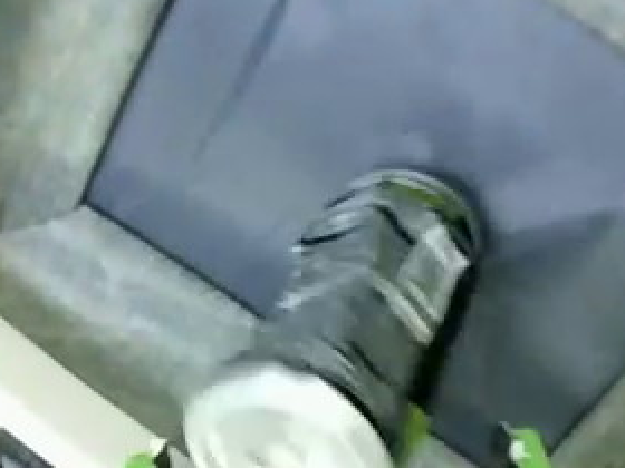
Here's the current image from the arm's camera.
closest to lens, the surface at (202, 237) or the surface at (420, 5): surface at (420, 5)
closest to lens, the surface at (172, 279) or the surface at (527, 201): surface at (527, 201)
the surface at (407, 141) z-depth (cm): 28.3
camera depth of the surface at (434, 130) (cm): 27.9
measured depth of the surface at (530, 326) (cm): 28.7
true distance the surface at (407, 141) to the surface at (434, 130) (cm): 1.0
